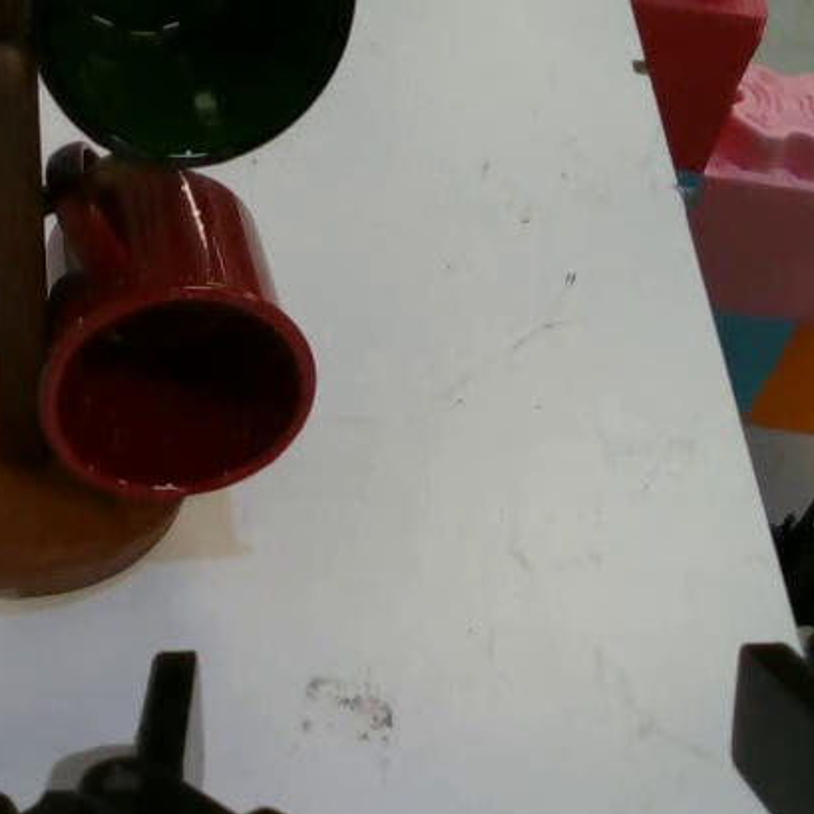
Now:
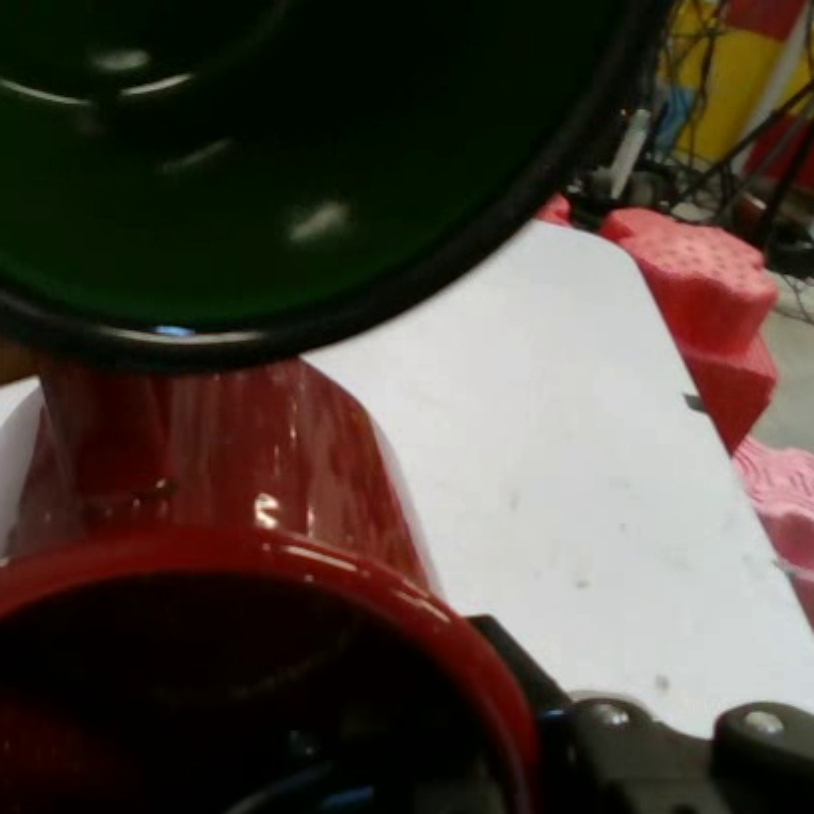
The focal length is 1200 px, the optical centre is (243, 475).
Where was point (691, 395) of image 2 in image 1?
[638, 60]
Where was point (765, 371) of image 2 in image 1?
[755, 12]
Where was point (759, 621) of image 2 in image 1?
[651, 229]
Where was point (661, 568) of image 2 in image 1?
[586, 201]
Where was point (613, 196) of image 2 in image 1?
out of view
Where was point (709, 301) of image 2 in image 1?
out of view
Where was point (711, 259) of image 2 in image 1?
out of view
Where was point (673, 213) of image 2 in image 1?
out of view
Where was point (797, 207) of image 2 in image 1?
out of view
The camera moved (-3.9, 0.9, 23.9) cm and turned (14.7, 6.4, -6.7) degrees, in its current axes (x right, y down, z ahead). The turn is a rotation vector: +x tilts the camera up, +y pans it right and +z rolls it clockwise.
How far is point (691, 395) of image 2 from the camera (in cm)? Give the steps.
Match in image 1: (638, 60)
Lens distortion: small
Without the rotation = (638, 60) rotated by (-14.7, -6.4, 6.7) degrees = (504, 427)
Parallax in x = 504 − 691 = -187 px
Pixels from centre = 504 − 243 = 261 px
Depth = (focal length × move right − pixels from centre × move ahead) / parallax = (1200 × (-3.9) − 261 × 23.9) / (-187) = (-4680 − 6237.9) / (-187) = -10917.9 / (-187) = 58.4 cm
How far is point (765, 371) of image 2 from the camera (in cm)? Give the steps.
Match in image 1: (755, 12)
Lens distortion: small
Without the rotation = (755, 12) rotated by (-14.7, -6.4, 6.7) degrees = (608, 400)
Parallax in x = 608 − 765 = -157 px
Pixels from centre = 608 − 243 = 365 px
Depth = (focal length × move right − pixels from centre × move ahead) / parallax = (1200 × (-3.9) − 365 × 23.9) / (-157) = (-4680 − 8723.5) / (-157) = -13403.5 / (-157) = 85.4 cm
